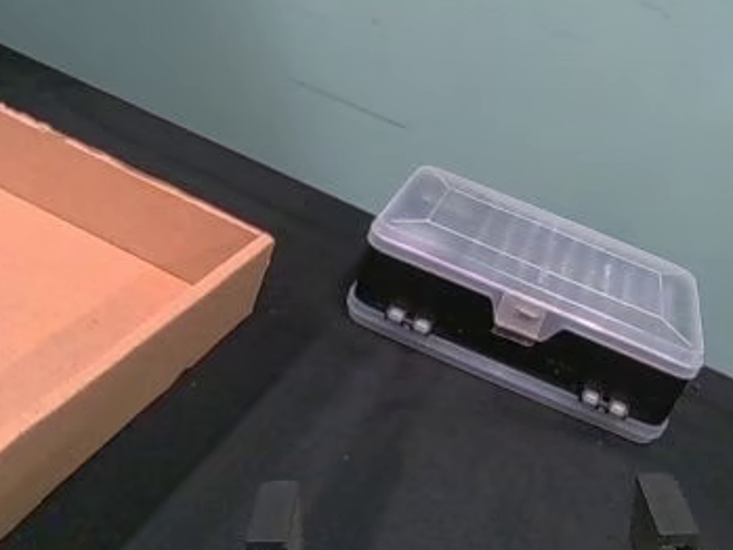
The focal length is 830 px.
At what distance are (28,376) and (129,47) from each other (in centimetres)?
59.0

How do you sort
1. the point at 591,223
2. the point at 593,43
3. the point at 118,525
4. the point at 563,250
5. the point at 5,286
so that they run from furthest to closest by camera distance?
the point at 591,223
the point at 593,43
the point at 563,250
the point at 5,286
the point at 118,525

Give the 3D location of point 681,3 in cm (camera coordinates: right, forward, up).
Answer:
(24.0, 60.4, 20.7)

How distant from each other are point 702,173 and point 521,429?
1.284 feet

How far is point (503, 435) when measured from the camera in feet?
1.135

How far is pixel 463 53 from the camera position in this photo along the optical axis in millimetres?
687

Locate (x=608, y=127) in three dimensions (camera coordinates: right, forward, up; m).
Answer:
(0.199, 0.666, 0.122)

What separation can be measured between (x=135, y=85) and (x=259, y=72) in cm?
14.5

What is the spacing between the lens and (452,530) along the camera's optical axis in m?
0.296

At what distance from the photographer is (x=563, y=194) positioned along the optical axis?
27.75 inches

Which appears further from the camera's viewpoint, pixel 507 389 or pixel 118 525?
pixel 507 389

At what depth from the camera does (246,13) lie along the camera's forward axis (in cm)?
74.7

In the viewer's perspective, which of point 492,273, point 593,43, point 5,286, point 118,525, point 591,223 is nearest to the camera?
point 118,525

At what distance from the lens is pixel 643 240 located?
0.695m

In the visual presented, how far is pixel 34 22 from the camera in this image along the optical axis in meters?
0.844

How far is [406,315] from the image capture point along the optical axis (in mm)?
369

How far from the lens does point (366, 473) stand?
307 mm

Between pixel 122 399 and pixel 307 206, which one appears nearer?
pixel 122 399

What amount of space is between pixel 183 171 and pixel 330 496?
22.5cm

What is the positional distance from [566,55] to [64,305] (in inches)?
18.40

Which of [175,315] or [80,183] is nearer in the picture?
[175,315]

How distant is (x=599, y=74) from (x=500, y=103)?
8.6 centimetres

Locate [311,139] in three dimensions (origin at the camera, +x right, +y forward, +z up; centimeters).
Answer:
(-5.1, 77.7, 12.8)
